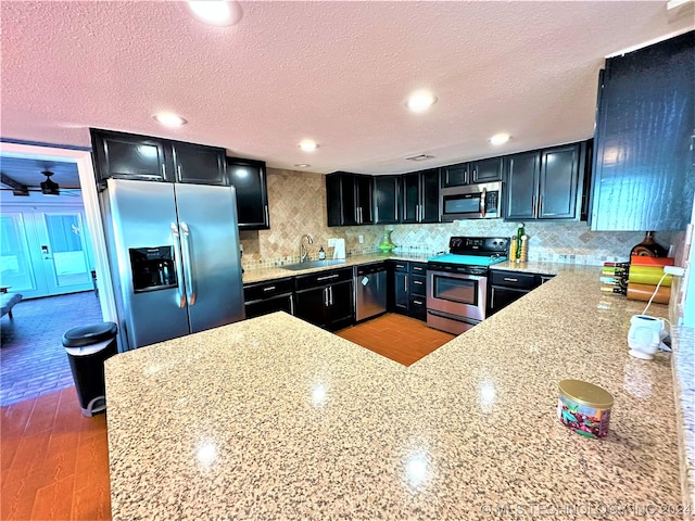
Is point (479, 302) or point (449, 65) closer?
point (449, 65)

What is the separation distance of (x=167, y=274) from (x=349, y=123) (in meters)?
1.84

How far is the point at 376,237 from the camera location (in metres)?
4.98

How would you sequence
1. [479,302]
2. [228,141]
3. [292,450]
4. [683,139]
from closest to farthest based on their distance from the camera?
[292,450]
[683,139]
[228,141]
[479,302]

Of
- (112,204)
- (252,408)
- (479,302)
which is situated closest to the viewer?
(252,408)

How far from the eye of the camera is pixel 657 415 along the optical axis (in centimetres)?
76

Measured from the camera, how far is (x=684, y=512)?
48 cm

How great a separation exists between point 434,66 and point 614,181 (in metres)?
0.98

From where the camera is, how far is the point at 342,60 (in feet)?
4.01

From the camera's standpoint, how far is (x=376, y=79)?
4.57ft

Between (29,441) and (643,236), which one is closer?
(29,441)

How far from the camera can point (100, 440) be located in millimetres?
2016

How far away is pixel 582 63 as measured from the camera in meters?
1.30

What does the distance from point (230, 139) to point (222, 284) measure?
1.24m

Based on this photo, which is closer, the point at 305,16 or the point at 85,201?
the point at 305,16

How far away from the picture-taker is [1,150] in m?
2.10

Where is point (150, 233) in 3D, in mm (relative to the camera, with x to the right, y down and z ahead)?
(-1502, -203, 2119)

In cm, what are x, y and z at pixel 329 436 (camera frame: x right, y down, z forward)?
(-5, 45, 70)

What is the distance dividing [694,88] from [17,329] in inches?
284

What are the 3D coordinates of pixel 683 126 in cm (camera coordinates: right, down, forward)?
(134, -53, 111)

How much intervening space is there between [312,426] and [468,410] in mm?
439

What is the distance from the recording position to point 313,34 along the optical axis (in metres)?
1.06

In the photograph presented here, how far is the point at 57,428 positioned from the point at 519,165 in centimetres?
485
